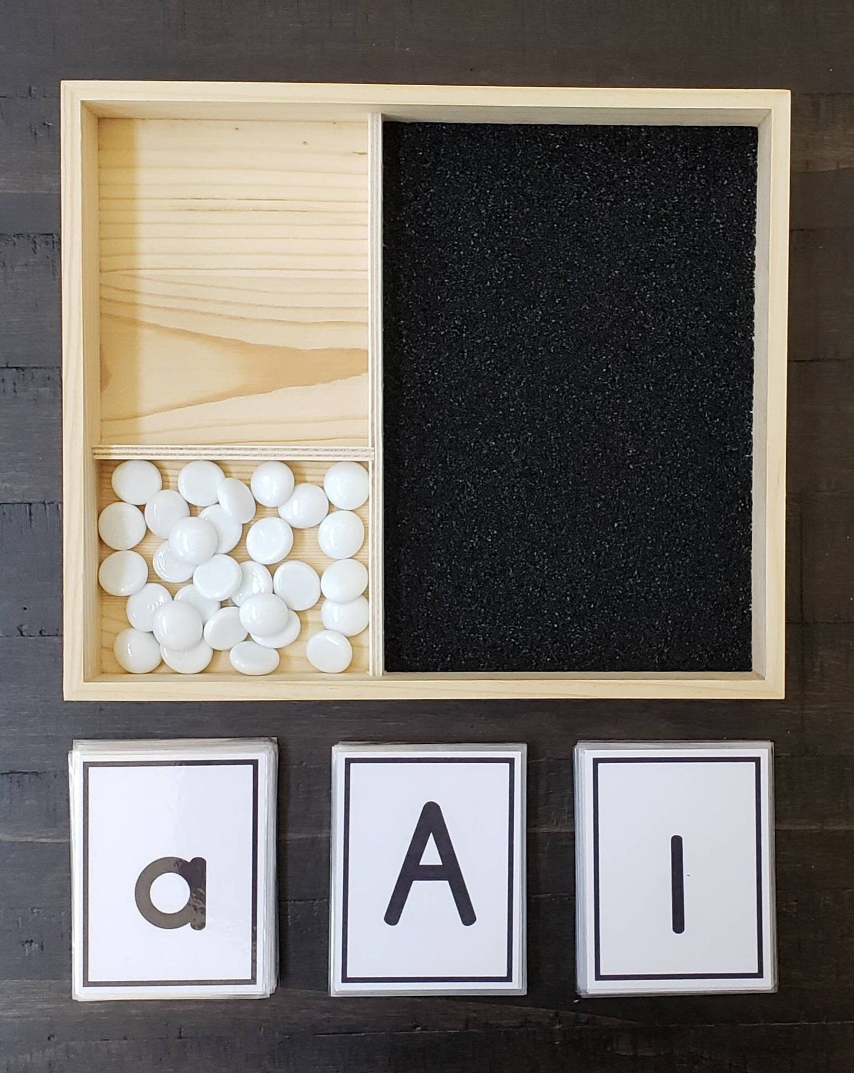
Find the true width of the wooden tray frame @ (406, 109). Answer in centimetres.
about 29.0 centimetres
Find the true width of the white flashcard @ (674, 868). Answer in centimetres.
about 8.2 centimetres
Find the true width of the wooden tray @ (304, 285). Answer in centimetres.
about 30.5 centimetres
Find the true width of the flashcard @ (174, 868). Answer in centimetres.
about 8.4 centimetres
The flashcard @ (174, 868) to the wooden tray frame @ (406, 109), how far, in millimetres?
about 326 millimetres
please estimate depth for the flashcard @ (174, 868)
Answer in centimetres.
about 51.6 centimetres
